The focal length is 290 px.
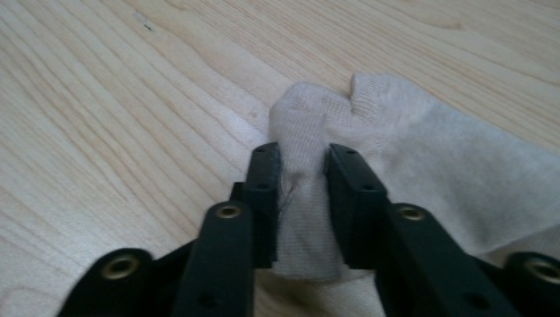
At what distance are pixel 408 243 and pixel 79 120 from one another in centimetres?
13.1

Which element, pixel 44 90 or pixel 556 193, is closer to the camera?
pixel 556 193

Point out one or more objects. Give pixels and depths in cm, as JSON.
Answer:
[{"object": "beige sock", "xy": [424, 151], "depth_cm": 10.4}]

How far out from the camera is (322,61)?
0.142m

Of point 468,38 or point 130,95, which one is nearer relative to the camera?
point 130,95

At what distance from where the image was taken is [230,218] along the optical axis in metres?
0.067

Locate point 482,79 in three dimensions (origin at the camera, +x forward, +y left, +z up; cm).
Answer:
(14.3, -10.2, 3.9)

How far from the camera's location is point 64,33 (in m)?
0.140

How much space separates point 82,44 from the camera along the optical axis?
0.453 ft

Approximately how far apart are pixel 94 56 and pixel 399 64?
0.148 m

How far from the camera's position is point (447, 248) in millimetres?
57

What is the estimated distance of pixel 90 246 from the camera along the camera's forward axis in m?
0.099

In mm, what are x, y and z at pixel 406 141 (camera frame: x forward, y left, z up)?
(107, -47, 6)

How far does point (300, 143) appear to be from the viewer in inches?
3.87

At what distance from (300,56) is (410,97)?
5.6cm

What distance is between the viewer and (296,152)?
3.79 inches

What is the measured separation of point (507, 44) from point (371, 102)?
10.3cm
